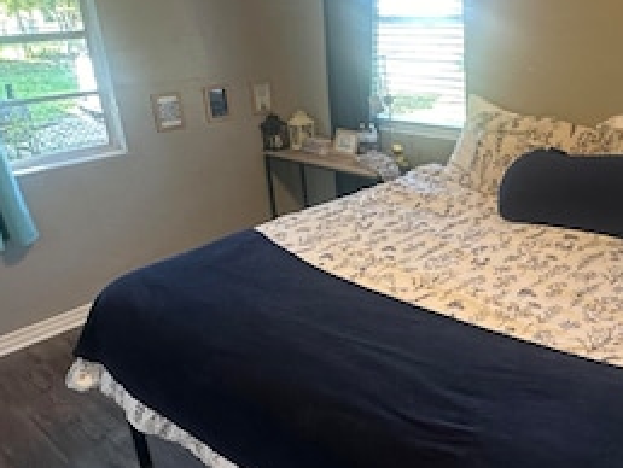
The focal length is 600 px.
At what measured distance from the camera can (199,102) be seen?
3.65 m

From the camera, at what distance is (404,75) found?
3.28 m

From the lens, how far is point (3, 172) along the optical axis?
2987 mm

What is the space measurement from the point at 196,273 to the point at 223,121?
6.33ft

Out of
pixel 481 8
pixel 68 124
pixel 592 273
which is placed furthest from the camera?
pixel 68 124

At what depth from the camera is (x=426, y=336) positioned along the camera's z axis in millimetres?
1515

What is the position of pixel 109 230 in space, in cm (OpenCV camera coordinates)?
(-98, -3, 350)

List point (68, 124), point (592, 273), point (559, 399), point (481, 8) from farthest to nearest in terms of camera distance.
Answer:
point (68, 124) > point (481, 8) > point (592, 273) > point (559, 399)

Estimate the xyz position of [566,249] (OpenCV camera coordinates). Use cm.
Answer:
(88, 5, 189)

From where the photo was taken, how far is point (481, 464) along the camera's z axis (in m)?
1.06

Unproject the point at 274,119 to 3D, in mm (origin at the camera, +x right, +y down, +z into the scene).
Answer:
(-170, -724, 3863)

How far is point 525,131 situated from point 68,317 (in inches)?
96.8

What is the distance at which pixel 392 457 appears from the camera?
117 centimetres

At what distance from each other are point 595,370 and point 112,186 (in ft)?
9.12

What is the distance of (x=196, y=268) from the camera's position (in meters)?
2.05

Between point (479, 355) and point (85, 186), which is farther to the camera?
point (85, 186)

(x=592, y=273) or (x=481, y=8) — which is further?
(x=481, y=8)

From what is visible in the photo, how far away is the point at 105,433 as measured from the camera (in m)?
2.50

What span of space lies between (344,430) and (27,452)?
163cm

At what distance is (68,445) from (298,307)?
1.23m

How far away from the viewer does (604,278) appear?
1.66 m

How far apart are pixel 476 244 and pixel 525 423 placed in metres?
0.98
